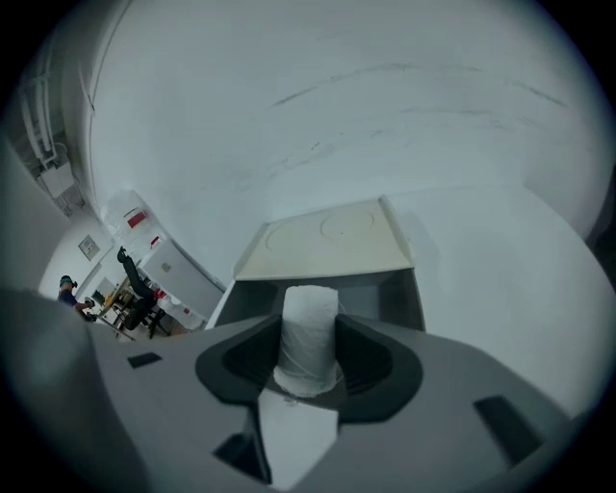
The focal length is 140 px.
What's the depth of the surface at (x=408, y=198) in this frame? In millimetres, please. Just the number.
298
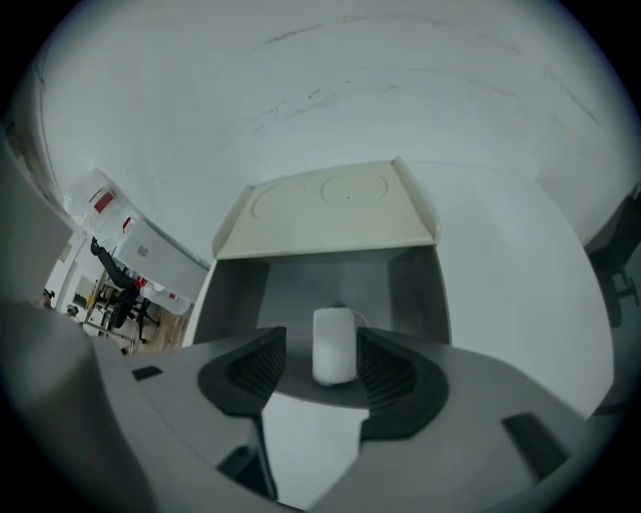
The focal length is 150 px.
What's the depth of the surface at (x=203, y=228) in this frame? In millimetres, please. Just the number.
595
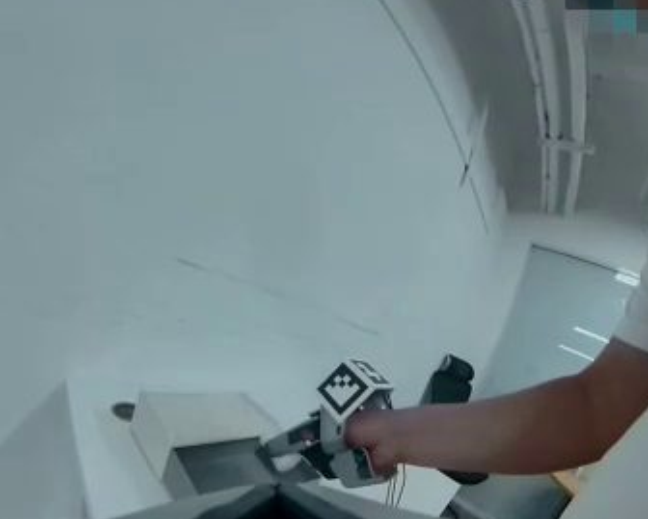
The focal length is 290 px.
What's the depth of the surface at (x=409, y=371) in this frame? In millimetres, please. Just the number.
1594
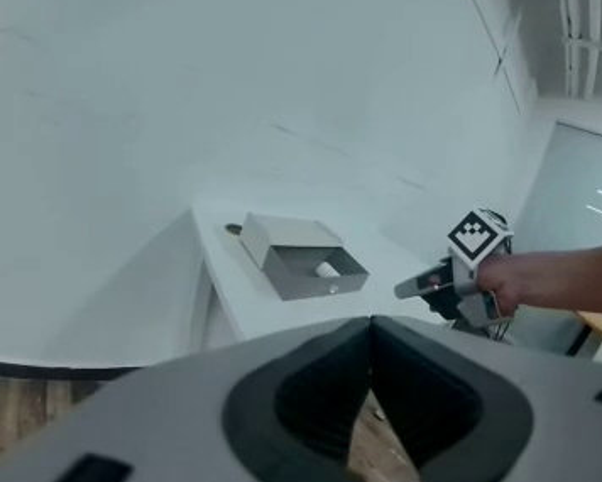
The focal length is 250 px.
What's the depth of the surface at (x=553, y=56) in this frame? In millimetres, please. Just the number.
1287
